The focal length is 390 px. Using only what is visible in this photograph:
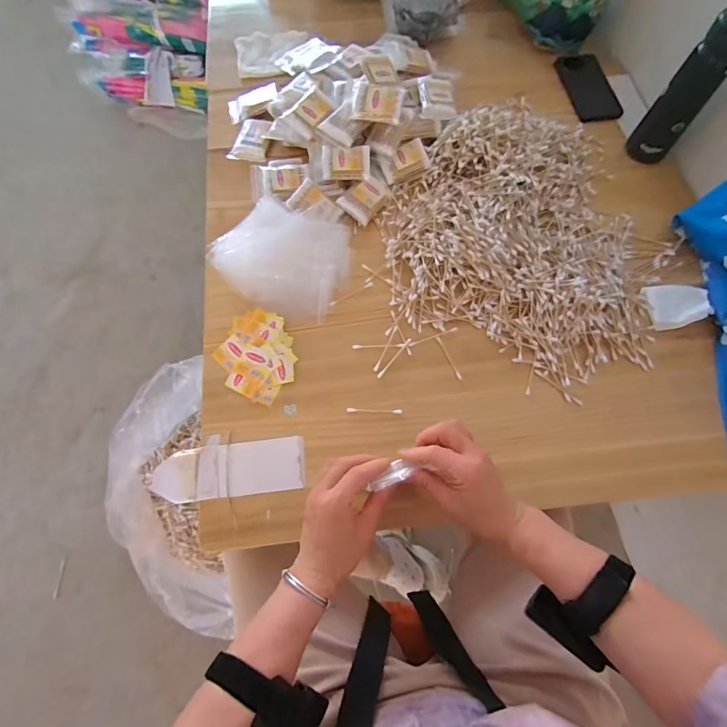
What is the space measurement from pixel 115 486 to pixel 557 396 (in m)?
0.857

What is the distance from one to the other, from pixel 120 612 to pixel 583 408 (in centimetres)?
110.7

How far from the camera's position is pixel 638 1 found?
0.622 m

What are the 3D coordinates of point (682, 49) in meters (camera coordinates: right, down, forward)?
(0.472, -0.464, 0.579)

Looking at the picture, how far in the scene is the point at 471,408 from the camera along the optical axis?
50.2 cm

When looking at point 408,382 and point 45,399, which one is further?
point 45,399

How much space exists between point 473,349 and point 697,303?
29.1 cm

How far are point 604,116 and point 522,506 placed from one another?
67.6 cm

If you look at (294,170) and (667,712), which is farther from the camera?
(294,170)

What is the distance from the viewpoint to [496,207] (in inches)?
20.93

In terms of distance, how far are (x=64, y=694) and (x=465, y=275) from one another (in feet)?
4.155

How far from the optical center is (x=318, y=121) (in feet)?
1.955

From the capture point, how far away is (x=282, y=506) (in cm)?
46.6

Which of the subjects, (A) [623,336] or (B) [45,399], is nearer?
(A) [623,336]

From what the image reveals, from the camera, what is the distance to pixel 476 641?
421 mm

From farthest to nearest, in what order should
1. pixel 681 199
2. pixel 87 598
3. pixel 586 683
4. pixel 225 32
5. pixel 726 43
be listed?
1. pixel 87 598
2. pixel 225 32
3. pixel 681 199
4. pixel 726 43
5. pixel 586 683

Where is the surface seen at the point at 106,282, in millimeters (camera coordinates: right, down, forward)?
(-799, -253, 1218)

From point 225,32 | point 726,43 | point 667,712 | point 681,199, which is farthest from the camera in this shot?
point 225,32

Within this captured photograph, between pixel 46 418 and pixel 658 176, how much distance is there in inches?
61.97

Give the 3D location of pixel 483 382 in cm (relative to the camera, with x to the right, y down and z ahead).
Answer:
(15.6, 2.4, 50.9)

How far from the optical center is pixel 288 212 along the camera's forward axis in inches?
21.96

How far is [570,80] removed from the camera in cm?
69.2

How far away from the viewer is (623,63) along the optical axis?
0.669 m
